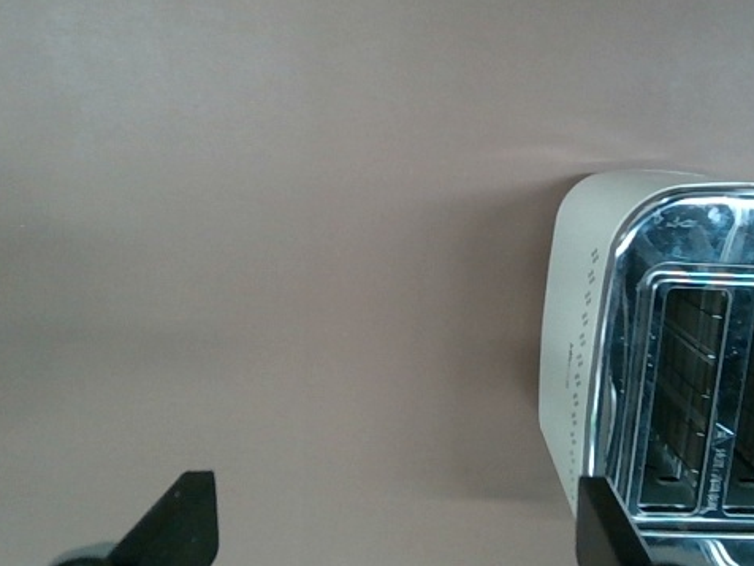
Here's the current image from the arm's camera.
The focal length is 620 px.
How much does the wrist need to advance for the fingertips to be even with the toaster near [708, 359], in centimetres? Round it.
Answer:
19 cm
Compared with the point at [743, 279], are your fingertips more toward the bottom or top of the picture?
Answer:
bottom
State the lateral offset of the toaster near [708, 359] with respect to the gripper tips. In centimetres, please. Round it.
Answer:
right: 17 cm
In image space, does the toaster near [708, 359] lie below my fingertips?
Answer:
no
